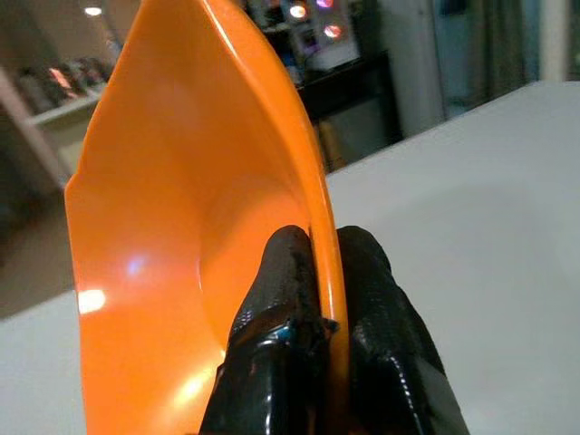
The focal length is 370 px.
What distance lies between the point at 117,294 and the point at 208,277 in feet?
0.179

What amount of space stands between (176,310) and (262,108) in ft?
0.436

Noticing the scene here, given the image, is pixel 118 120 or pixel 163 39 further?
pixel 118 120

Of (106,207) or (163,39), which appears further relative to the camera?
(106,207)

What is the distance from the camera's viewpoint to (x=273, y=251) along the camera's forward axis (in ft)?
0.245

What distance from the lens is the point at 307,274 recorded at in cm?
6.8

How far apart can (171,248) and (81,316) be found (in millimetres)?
60

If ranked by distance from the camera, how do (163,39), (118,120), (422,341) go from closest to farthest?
(422,341)
(163,39)
(118,120)

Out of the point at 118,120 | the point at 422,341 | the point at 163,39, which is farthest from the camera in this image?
the point at 118,120

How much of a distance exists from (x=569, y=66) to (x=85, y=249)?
1.183 m

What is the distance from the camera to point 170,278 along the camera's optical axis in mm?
186

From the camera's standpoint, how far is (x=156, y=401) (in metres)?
0.174

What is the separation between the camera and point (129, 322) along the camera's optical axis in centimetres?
18.8

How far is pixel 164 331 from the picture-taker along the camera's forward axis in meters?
0.184

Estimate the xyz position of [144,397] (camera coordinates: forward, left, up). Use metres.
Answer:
(0.176, 0.069, -0.088)

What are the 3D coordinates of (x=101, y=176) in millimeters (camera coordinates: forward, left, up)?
(178, 90, 18)

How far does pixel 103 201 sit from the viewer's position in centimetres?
18.5

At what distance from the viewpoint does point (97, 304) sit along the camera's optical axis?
19.1 cm

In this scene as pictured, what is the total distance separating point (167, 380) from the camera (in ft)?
0.581

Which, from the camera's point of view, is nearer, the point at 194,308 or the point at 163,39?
the point at 163,39

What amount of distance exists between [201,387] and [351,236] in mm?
129

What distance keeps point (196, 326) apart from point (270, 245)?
119 millimetres

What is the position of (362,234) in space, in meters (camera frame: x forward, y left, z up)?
(0.082, -0.017, -0.005)
